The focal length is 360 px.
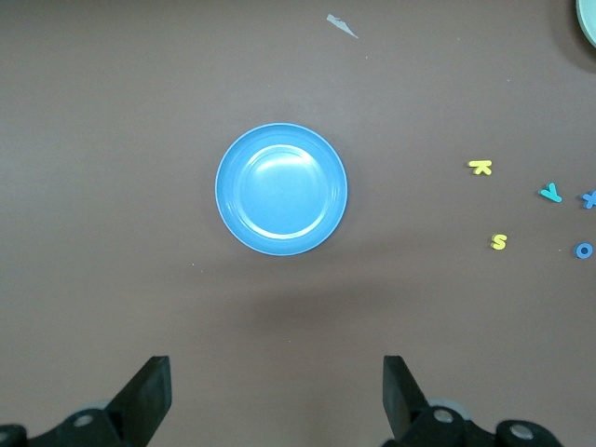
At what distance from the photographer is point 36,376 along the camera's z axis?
0.611 m

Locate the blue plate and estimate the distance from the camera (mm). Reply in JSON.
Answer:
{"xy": [280, 188], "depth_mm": 554}

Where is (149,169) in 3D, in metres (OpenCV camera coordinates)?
(-0.236, -0.091, 0.561)

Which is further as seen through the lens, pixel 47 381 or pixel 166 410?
pixel 47 381

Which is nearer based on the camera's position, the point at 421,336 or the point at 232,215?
the point at 232,215

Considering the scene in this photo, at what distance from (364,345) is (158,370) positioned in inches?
19.84

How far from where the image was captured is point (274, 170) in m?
0.551

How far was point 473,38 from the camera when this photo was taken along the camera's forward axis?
20.74 inches

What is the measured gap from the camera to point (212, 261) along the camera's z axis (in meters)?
0.579

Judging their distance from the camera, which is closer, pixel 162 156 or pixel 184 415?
pixel 162 156

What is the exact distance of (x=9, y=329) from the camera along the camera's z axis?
0.600 m

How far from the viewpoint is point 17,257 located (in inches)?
22.97

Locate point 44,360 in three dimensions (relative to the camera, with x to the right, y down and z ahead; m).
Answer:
(-0.436, 0.226, 0.607)

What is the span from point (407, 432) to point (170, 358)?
0.584 meters

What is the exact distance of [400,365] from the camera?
138mm

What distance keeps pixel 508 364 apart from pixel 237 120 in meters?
0.591

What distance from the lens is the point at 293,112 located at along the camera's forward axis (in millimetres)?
546

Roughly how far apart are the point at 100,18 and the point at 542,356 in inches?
34.45
